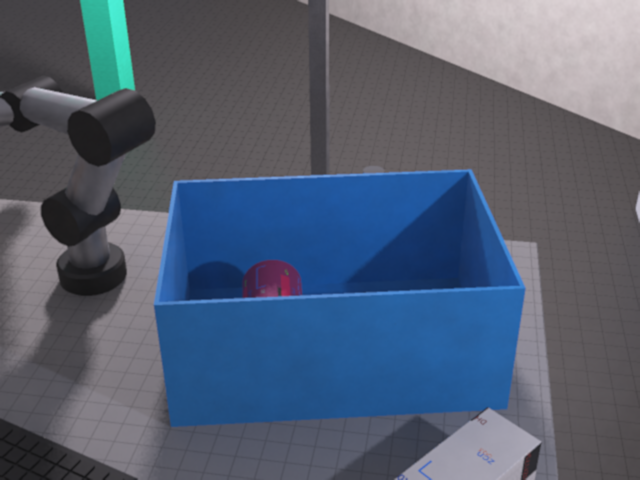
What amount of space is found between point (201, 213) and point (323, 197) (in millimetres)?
159

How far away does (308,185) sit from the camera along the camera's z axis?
1.083 metres

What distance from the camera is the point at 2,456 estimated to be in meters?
0.890

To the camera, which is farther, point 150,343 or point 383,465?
point 150,343

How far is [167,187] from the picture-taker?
3141 mm

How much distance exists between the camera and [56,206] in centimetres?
108.9

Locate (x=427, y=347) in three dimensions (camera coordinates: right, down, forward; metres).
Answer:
(0.115, 0.115, 0.908)

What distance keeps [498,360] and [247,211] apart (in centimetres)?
37.6

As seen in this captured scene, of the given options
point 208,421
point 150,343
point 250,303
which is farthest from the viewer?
point 150,343

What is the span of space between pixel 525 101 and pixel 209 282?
2908mm

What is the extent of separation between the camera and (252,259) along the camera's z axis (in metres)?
1.139

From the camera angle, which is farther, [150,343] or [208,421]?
[150,343]

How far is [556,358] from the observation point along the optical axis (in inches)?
91.23

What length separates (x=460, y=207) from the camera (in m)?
1.116

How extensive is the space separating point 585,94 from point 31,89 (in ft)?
9.094

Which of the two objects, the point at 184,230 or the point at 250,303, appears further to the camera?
the point at 184,230

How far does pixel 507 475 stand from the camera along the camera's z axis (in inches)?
31.56

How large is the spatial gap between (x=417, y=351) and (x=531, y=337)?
230 mm

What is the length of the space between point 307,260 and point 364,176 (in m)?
0.146

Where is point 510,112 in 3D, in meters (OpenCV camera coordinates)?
(0.826, -0.553, 3.678)

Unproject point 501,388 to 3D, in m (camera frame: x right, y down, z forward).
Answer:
(0.203, 0.166, 0.947)

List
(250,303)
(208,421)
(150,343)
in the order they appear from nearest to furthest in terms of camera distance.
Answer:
1. (250,303)
2. (208,421)
3. (150,343)

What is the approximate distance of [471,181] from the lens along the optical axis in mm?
1074
